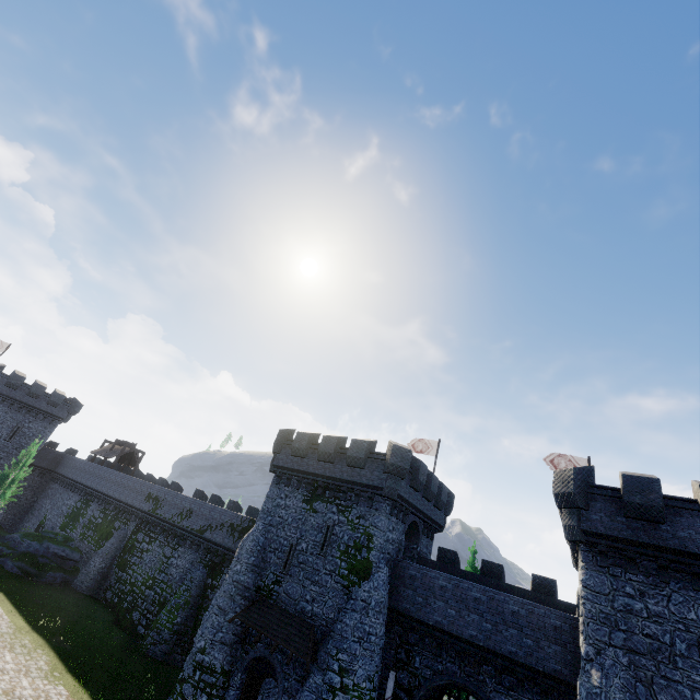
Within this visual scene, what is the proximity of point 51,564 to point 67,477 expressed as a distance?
17.5 metres

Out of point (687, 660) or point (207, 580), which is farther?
point (207, 580)

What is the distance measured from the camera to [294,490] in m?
25.3

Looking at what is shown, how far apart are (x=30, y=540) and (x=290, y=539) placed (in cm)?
2965

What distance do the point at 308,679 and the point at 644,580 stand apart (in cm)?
1645

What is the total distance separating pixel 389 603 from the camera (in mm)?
20906

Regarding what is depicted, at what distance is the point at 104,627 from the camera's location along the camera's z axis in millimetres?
26656

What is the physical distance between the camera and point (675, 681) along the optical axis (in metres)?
12.7

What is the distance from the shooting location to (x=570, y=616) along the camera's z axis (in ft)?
55.7

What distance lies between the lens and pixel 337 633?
1859 cm

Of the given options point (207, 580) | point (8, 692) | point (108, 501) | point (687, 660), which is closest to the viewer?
point (687, 660)

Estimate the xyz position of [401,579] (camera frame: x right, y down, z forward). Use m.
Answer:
(3.17, 13.96, 21.33)

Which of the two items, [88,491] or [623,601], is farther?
[88,491]

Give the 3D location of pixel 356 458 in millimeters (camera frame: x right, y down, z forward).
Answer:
(400, 7244, 23297)

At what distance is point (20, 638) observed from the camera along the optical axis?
69.5 feet

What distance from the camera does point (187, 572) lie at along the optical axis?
29.6 metres

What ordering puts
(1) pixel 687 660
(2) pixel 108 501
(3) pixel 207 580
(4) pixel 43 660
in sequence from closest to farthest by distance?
(1) pixel 687 660 < (4) pixel 43 660 < (3) pixel 207 580 < (2) pixel 108 501

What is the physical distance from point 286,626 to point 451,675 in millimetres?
9091

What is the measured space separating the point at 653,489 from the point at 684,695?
694 cm

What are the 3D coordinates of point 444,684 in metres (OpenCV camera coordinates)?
(4.85, 17.12, 17.94)

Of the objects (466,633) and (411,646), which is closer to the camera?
(466,633)

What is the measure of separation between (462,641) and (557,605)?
20.5 feet

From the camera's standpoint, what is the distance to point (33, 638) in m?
21.7
